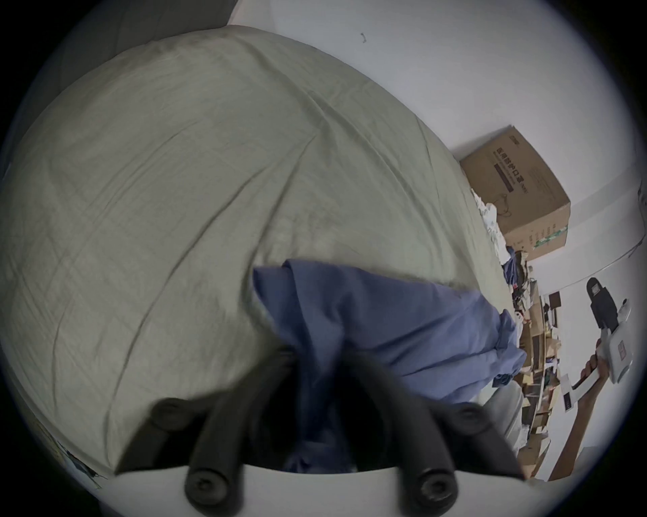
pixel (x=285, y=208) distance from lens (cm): 13.8
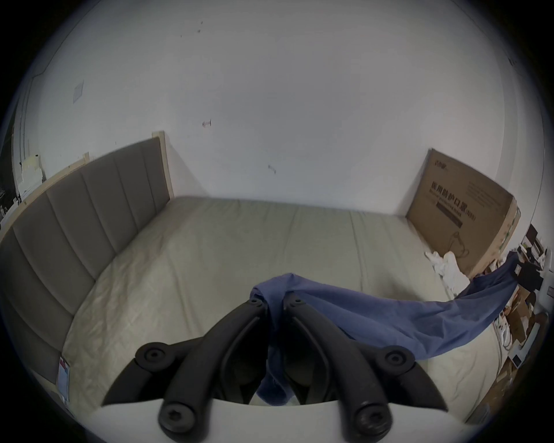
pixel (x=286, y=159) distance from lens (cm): 75.6
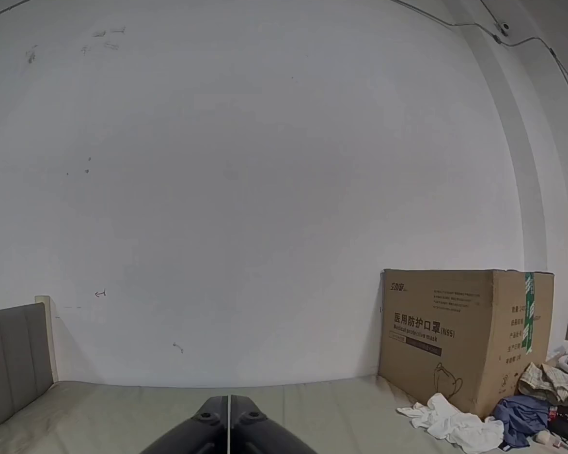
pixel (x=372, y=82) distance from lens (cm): 143.6
